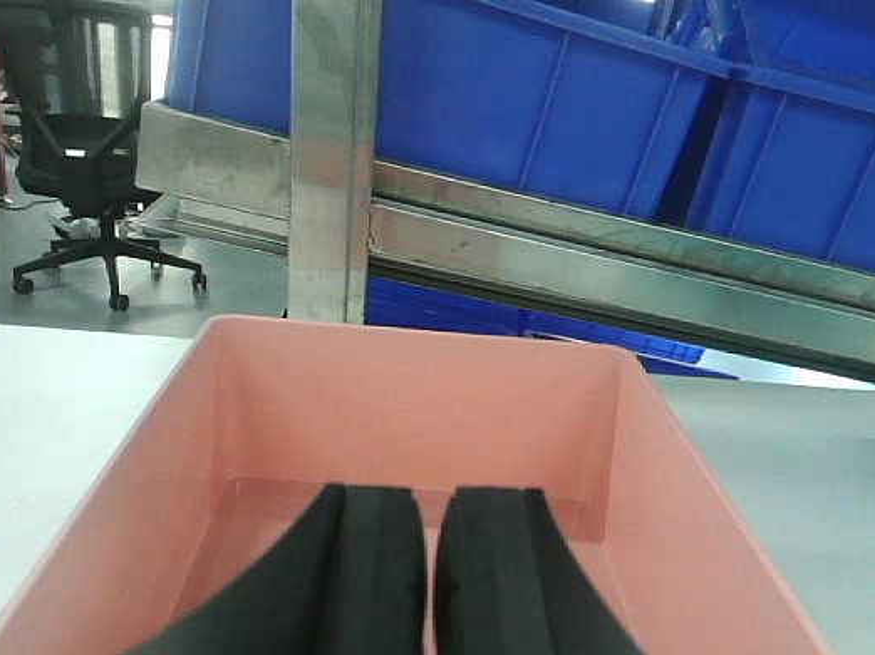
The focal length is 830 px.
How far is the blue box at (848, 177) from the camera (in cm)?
69.4
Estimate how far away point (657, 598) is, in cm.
38.9
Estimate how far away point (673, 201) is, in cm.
77.5
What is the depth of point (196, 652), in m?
0.072
